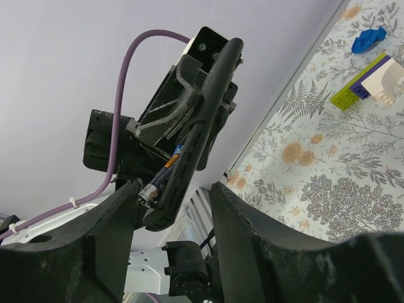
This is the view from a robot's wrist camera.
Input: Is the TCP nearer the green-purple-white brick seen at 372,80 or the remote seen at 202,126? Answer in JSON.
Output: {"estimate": "remote"}
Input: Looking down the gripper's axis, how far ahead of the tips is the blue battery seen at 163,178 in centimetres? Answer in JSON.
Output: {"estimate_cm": 0.6}
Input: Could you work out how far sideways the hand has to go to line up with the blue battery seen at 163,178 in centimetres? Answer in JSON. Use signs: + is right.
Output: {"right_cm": -0.5}
